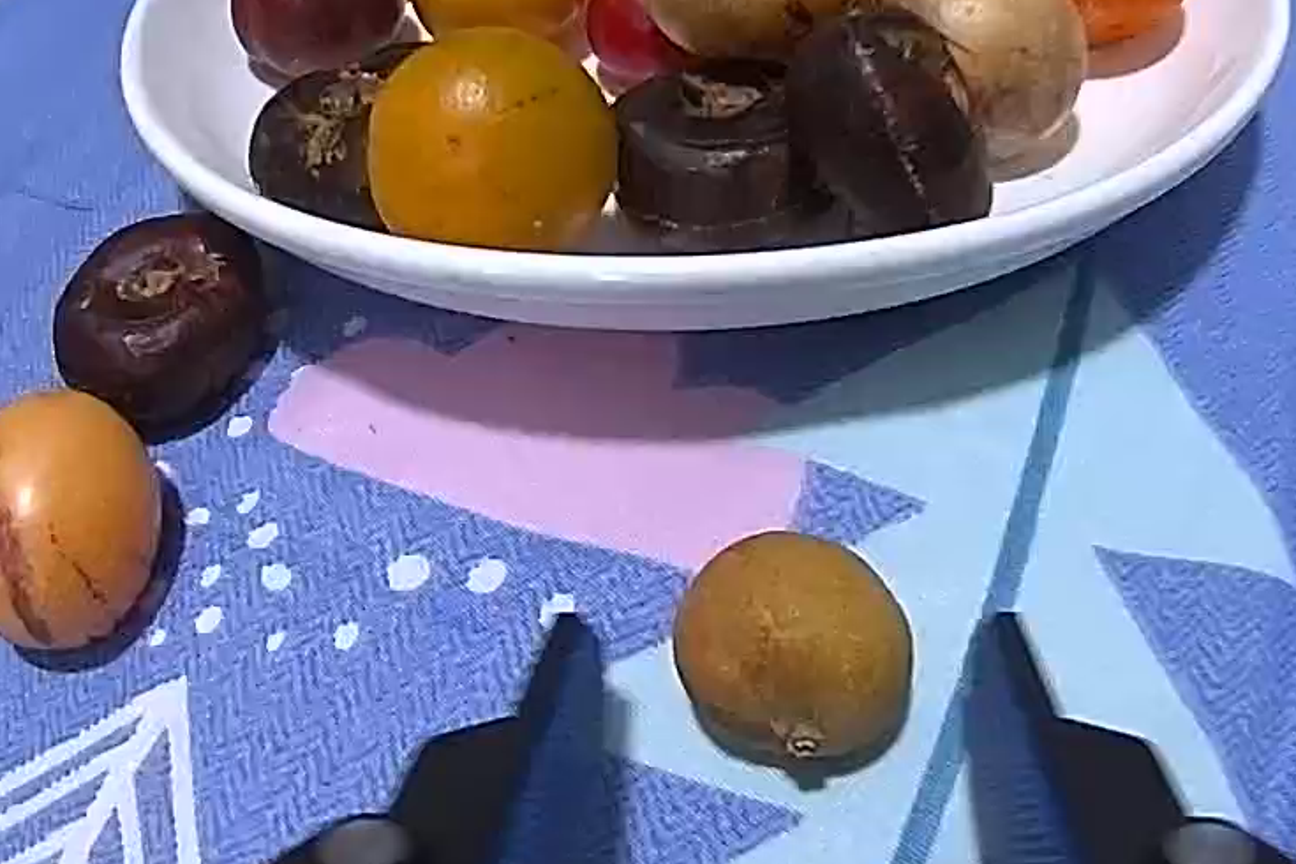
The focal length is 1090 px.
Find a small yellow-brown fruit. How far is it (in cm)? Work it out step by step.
Position in the image: (789, 633)
Edges: (674, 649), (912, 649)
Size in the image = 912 - 674 = 238 px
True size ≈ 2.8 cm
Distance = focal length × true size / size in the image = 1090 × 2.8 / 238 = 12.8 cm
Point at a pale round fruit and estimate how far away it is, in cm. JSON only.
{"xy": [1005, 13], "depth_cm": 17.7}
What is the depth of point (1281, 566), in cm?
14.9
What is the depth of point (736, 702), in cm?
12.0
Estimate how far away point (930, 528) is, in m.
0.156
